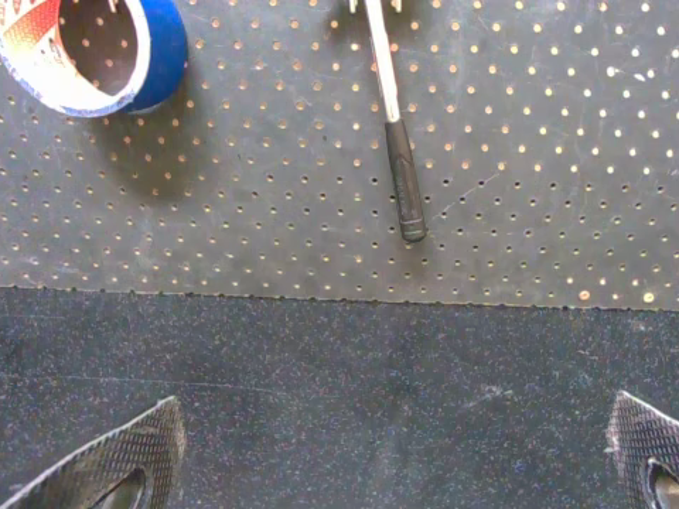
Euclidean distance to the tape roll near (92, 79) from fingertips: 33.9 cm.
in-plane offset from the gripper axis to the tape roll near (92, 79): Left: 21.4 cm, up: 3.2 cm.
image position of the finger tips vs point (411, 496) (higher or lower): Higher.
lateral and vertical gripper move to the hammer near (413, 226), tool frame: Right: 0.8 cm, down: 6.9 cm.
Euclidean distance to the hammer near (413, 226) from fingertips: 25.3 cm.
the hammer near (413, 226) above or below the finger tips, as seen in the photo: Above.
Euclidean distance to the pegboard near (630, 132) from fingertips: 28.6 cm.
